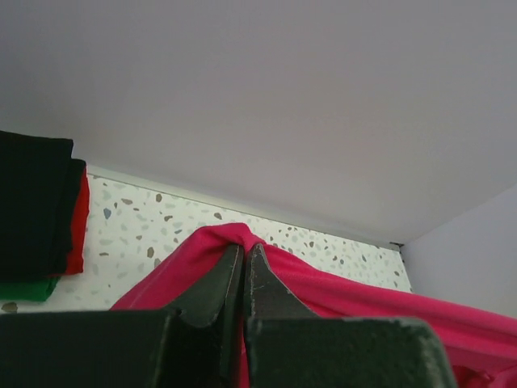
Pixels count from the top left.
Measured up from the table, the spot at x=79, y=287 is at 0.0 centimetres.
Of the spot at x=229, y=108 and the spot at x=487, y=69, the spot at x=487, y=69 is higher.
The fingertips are 41.5 centimetres off the table.
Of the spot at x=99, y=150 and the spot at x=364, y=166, the spot at x=99, y=150 is lower.
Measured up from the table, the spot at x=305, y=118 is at 26.8 centimetres.
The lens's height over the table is 53.3 centimetres.
